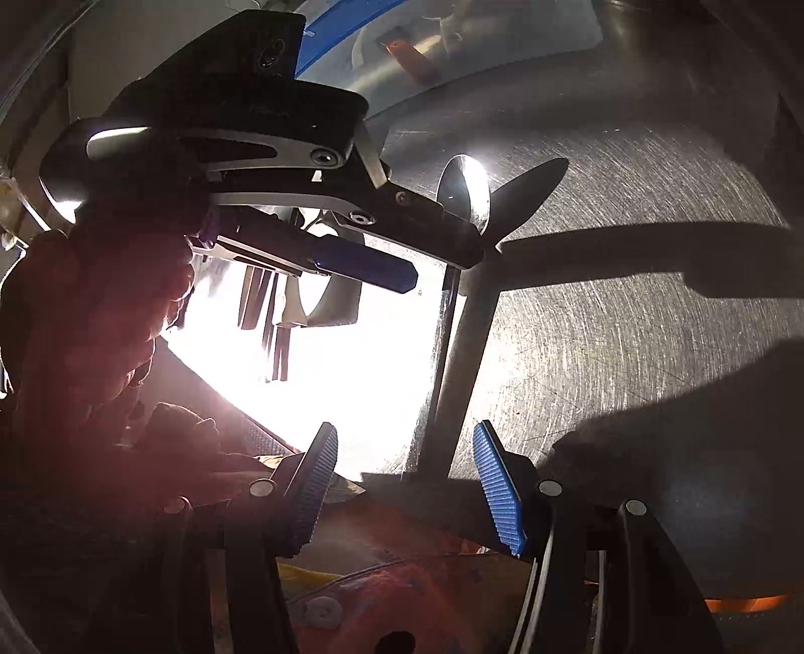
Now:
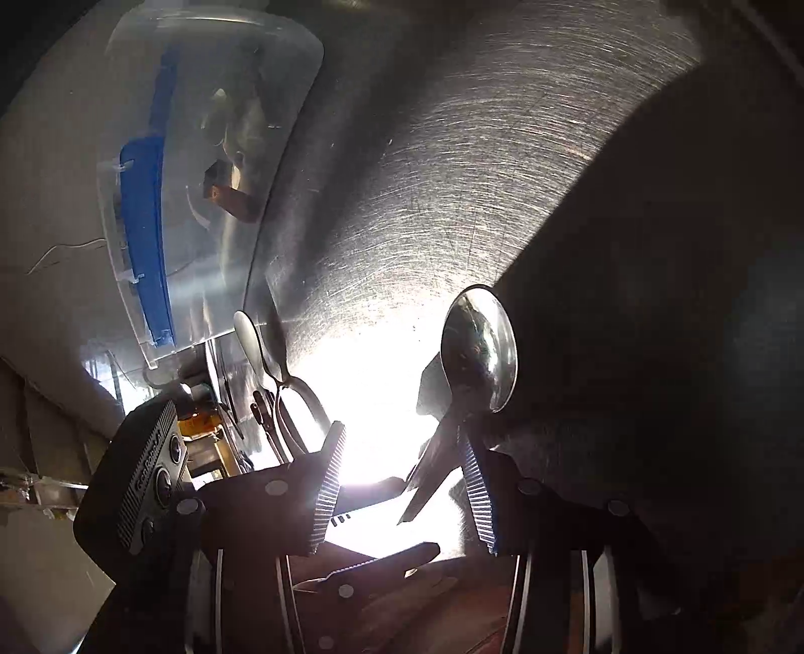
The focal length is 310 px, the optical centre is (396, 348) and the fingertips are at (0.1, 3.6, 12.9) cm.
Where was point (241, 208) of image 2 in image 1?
[418, 68]
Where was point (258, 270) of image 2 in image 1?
[384, 119]
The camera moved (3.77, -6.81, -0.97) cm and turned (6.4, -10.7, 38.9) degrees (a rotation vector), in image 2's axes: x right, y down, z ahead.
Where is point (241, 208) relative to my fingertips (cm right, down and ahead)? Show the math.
In image 1: (418, 68)
Lens distortion: too large to triangulate
Estimated depth ≈ 24.5 cm
Right of the camera ≈ -14.8 cm
Down from the camera ≈ -13.4 cm
From the fingertips = (right, down, depth) - fingertips = (-14.8, -13.4, 24.5) - (0.1, 3.6, 12.9) = (-14.9, -17.0, 11.6) cm
Between the fingers? no
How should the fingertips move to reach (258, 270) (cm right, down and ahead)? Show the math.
In image 1: (384, 119)
Lens distortion: too large to triangulate
Estimated depth ≈ 26.6 cm
Right of the camera ≈ -13.1 cm
Down from the camera ≈ -7.4 cm
From the fingertips = (right, down, depth) - fingertips = (-13.1, -7.4, 26.6) - (0.1, 3.6, 12.9) = (-13.2, -11.0, 13.7) cm
Between the fingers? no
